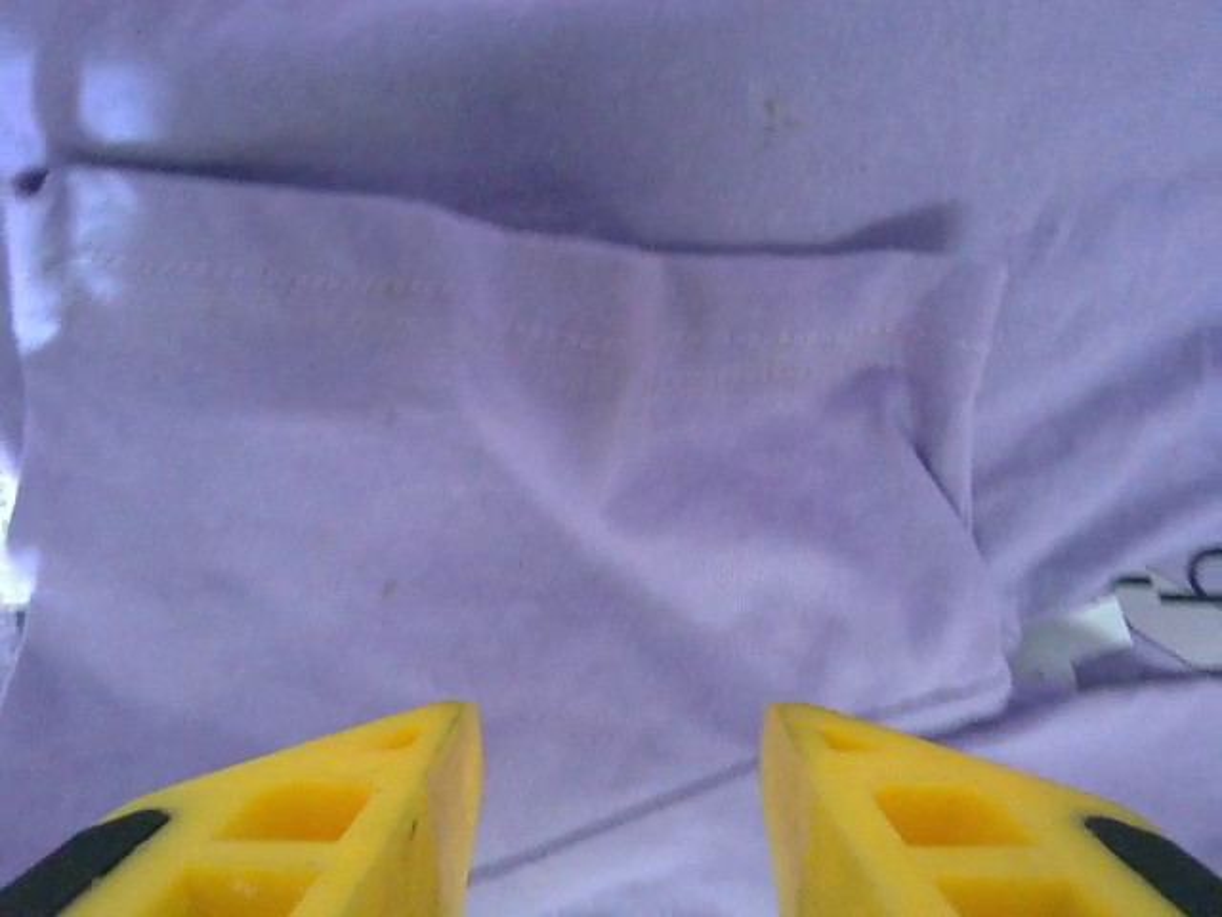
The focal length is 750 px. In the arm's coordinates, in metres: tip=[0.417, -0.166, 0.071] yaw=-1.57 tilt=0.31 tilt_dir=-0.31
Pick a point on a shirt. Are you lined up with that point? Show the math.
Shirt: pixel (573, 478)
Going straight down, the gripper lands at: (595, 548)
Offset right in the picture ≈ -0.004 m
Offset up in the picture ≈ 0.015 m
Picture right, in the arm's axes = (cos(yaw), sin(yaw)) = (cos(-1.57), sin(-1.57)) = (0.001, -1.000)
Picture up, in the arm's axes = (-sin(yaw), cos(yaw)) = (1.000, 0.001)
Move = offset right × picture right + offset up × picture up = -0.004 × (0.001, -1.000) + 0.015 × (1.000, 0.001) = (0.015, 0.004) m
Target = tip + move = (0.417, -0.166) + (0.015, 0.004) = (0.432, -0.162) m
Distance to move = √(0.015² + 0.004²) = 0.016 m
Lined up (within 0.02 m)? 0.016 < 0.02, so yes
